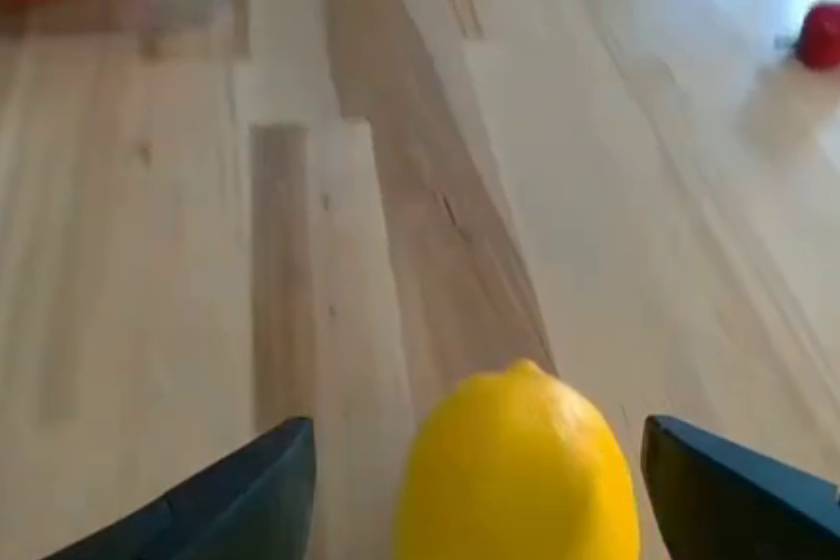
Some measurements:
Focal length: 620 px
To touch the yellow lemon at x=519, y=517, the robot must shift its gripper 0.6 cm to the right, 1.5 cm down and 0.0 cm back.
